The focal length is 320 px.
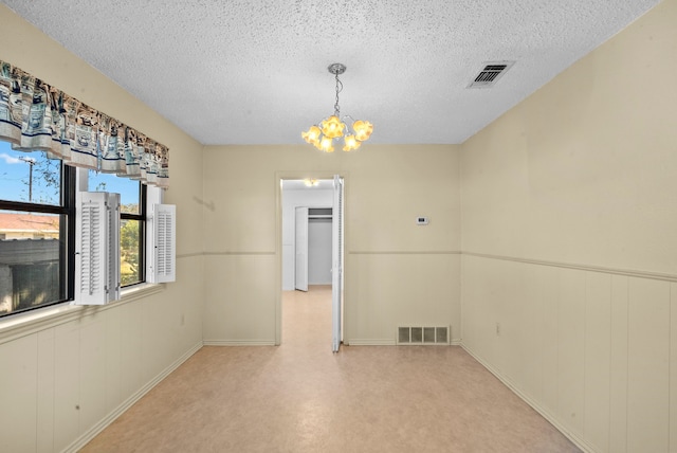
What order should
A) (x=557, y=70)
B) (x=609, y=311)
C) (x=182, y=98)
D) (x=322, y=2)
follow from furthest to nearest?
(x=182, y=98) → (x=557, y=70) → (x=609, y=311) → (x=322, y=2)

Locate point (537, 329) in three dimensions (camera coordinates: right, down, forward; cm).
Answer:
(161, 83, 259)

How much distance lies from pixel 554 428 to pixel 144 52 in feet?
12.5

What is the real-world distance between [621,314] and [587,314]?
0.82 ft

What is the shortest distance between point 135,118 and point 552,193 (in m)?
3.40

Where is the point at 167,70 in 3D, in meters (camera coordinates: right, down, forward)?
(-1.22, -1.11, 2.29)

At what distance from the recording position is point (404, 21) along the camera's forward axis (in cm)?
178

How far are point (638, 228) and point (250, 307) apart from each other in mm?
3749

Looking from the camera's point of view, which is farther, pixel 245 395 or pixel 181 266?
pixel 181 266

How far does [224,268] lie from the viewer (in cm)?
409

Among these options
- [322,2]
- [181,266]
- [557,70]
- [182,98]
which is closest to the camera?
[322,2]

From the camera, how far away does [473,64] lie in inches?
87.3

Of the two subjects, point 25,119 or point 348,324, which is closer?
point 25,119

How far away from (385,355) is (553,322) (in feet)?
6.09

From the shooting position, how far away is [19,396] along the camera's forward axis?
172cm

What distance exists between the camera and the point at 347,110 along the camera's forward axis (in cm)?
301

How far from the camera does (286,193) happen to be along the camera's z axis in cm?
785

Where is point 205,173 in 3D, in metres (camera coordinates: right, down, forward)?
(-1.70, -0.68, 4.12)

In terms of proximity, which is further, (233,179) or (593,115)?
(233,179)

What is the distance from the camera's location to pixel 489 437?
220cm

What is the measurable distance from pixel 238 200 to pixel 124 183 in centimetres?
147

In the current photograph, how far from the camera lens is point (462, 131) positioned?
3631 mm

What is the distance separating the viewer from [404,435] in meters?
2.22
